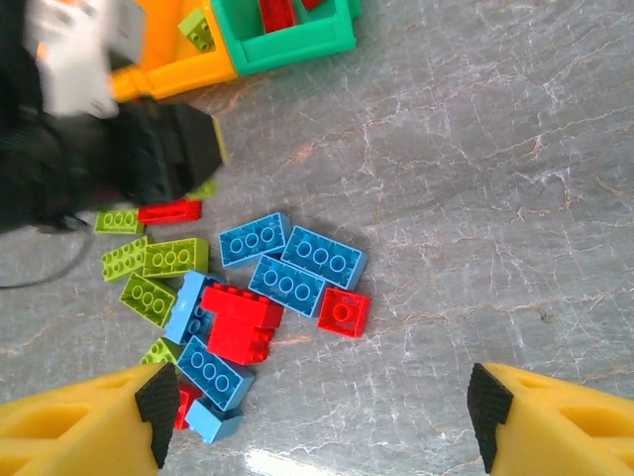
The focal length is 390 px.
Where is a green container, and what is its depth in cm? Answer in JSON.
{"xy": [322, 32], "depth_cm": 33.9}
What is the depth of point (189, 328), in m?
0.34
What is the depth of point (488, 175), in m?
0.30
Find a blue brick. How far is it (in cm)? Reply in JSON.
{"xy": [287, 285], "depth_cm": 32.3}
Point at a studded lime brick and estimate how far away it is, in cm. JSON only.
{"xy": [151, 297], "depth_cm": 37.9}
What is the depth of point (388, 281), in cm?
30.9
